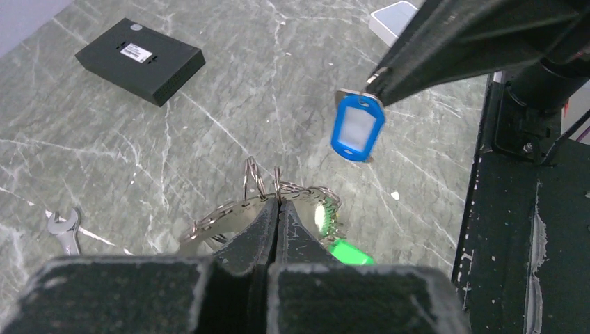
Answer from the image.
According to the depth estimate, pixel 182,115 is 0.401 m from the camera.
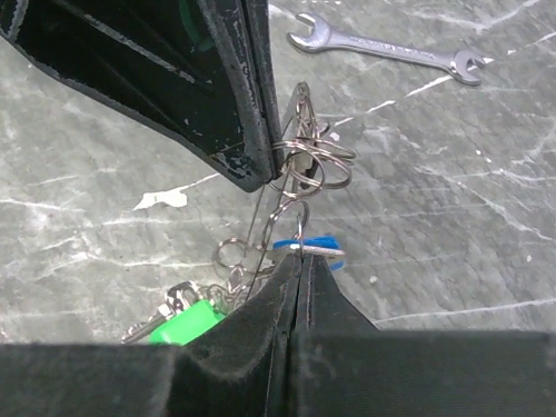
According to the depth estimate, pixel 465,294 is 0.341 m from the camera.
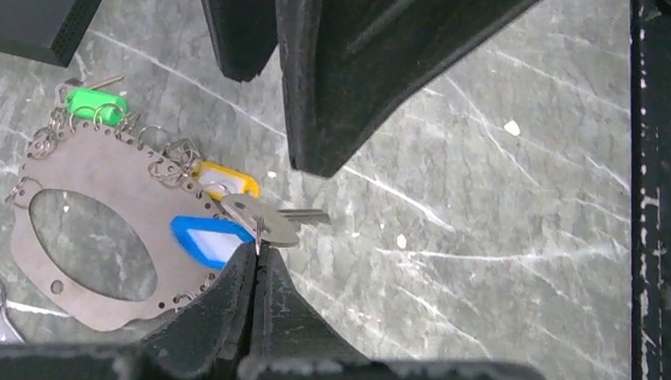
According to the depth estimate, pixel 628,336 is 0.309 m from the camera.
